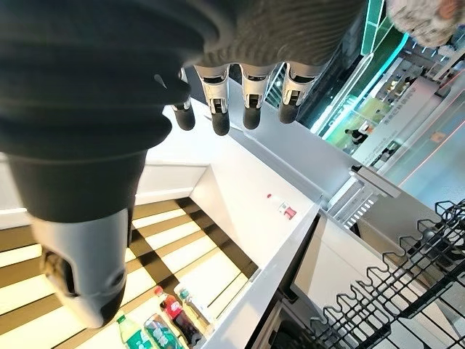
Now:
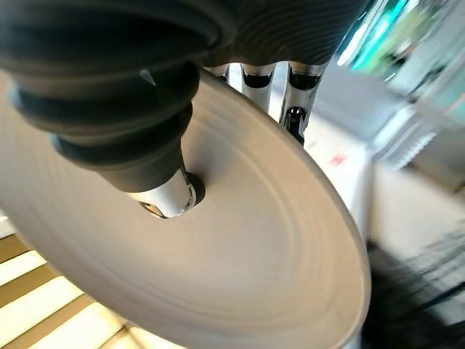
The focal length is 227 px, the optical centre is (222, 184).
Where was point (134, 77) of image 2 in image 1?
on the gripper
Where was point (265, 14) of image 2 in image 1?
on the gripper
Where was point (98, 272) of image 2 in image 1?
out of view
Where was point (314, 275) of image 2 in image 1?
hidden
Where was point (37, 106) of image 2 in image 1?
on the gripper
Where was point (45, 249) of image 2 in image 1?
out of view
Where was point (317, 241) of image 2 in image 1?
hidden
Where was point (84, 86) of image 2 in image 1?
on the gripper
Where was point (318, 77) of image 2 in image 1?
on the gripper
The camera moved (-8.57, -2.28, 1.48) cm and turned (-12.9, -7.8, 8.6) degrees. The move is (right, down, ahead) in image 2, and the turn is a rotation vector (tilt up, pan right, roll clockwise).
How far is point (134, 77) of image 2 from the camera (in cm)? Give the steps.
Same point in image 1: it moves with the camera, so can't triangulate
Depth ≈ 5.0 cm
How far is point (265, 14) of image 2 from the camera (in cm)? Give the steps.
Same point in image 1: it moves with the camera, so can't triangulate
Depth ≈ 6.4 cm
